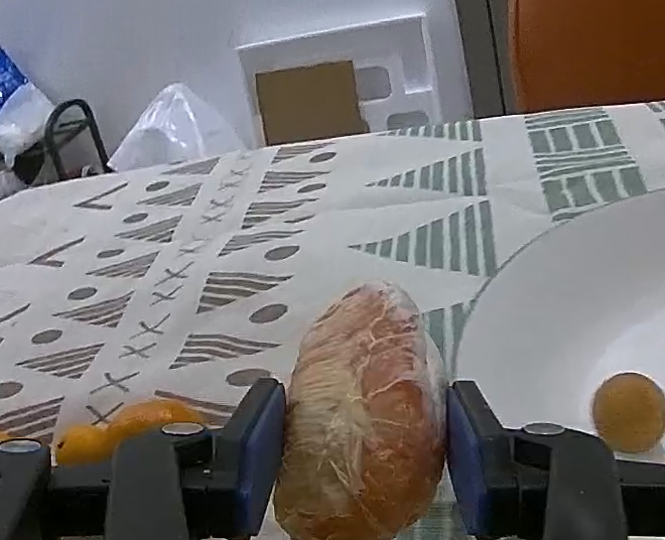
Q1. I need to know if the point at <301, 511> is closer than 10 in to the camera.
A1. yep

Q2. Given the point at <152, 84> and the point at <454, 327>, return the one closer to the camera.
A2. point at <454, 327>

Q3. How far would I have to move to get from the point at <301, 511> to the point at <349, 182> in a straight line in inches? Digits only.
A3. 14.2

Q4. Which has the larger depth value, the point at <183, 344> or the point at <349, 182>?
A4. point at <349, 182>

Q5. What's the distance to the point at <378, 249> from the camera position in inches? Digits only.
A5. 14.9

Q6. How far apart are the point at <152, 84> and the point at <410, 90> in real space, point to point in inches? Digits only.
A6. 26.3

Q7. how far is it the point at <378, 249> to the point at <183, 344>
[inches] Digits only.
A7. 4.2

